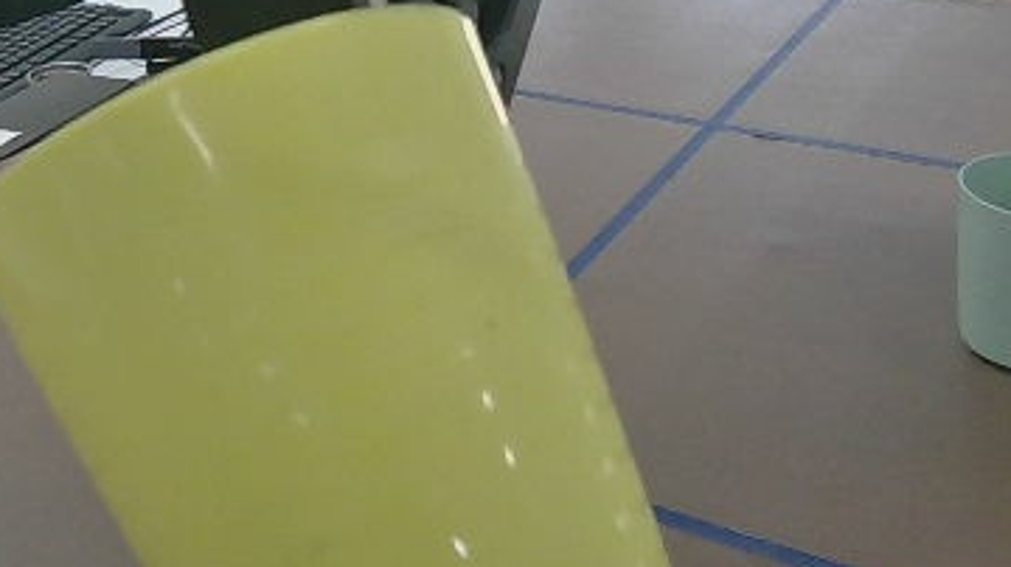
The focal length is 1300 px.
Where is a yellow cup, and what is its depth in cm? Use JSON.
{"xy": [273, 276], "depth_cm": 14.1}
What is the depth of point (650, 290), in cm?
68.7
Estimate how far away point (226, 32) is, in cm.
19.2
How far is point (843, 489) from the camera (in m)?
0.532
